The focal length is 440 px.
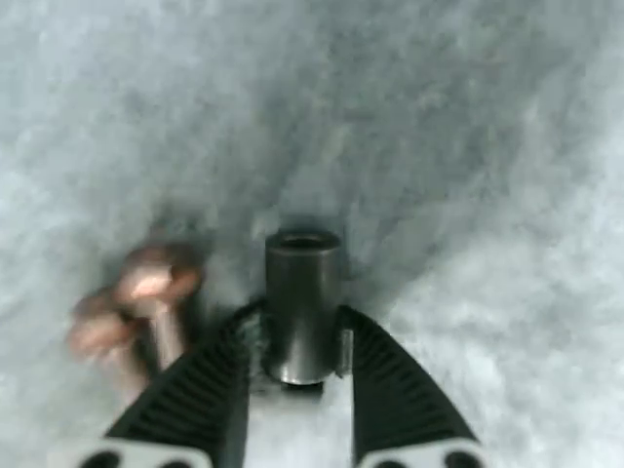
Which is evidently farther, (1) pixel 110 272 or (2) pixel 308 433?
(2) pixel 308 433

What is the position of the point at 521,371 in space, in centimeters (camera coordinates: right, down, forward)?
(6.0, 4.2, 13.4)

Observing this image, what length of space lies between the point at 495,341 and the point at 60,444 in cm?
14.5

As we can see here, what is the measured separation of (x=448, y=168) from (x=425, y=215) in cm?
1.3

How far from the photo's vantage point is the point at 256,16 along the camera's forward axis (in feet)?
0.308

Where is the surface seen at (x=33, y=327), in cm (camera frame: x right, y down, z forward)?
(-8.4, 2.7, 12.7)

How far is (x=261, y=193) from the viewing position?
11.0cm

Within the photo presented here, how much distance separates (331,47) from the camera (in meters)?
0.096

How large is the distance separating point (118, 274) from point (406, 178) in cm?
8.1

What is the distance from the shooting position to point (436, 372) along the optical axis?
13.4 centimetres

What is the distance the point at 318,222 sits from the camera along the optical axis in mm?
114

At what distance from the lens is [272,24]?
3.72 inches

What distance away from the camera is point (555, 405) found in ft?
0.455

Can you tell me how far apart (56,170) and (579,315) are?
5.69 inches

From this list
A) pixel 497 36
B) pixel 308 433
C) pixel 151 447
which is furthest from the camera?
pixel 308 433

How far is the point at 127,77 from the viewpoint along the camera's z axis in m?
0.099

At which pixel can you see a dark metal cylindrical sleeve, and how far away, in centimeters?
(302, 283), 10.4 centimeters

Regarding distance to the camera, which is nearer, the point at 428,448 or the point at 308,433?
the point at 428,448
